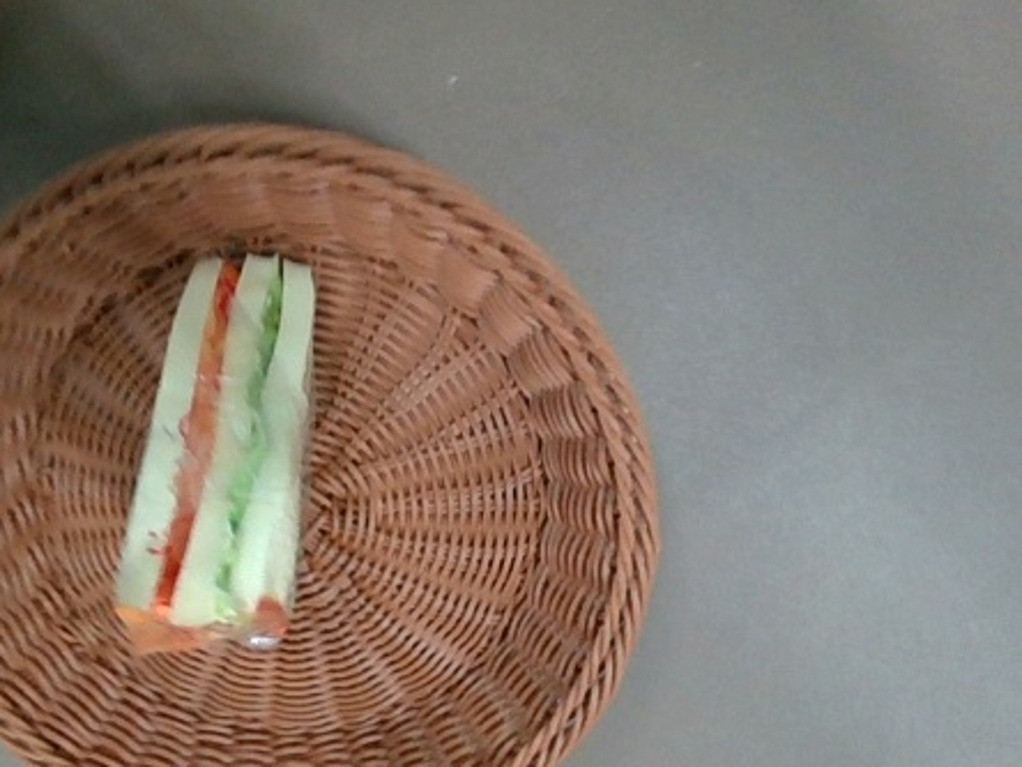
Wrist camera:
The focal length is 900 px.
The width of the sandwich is 52 millimetres.
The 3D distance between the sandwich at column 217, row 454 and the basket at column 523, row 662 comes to 161 millimetres.
